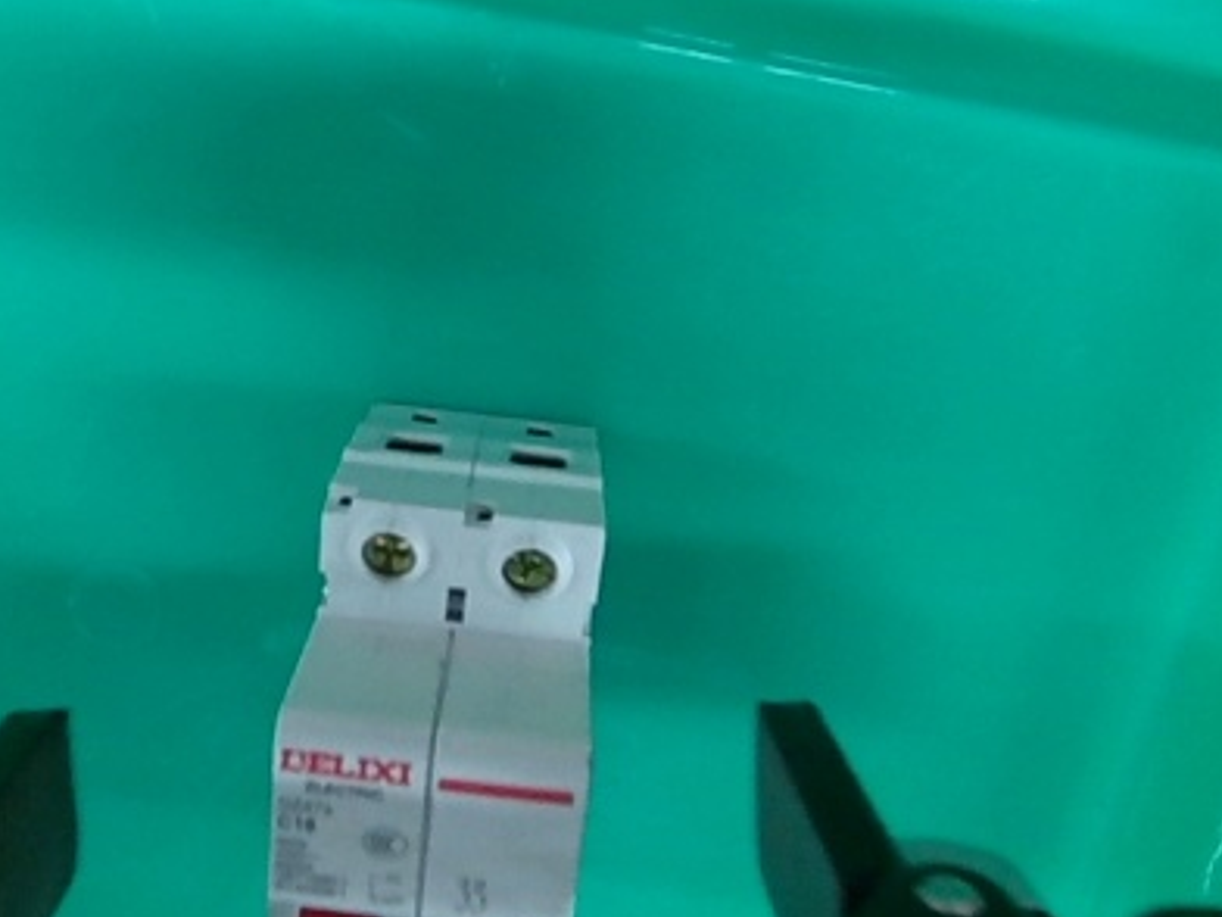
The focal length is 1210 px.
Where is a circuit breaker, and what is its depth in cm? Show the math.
Position in the image: (441, 725)
Endpoints: (279, 717), (590, 735)
Size in pixels = √((590 − 279)² + (735 − 717)²) = 312 px
Real size ≈ 3.4 cm
Distance from the camera = focal length × real size ÷ size in pixels = 1210 × 3.4 ÷ 312 = 13.2 cm
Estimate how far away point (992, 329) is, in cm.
18.3
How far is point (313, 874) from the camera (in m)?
0.13
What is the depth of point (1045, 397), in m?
0.18
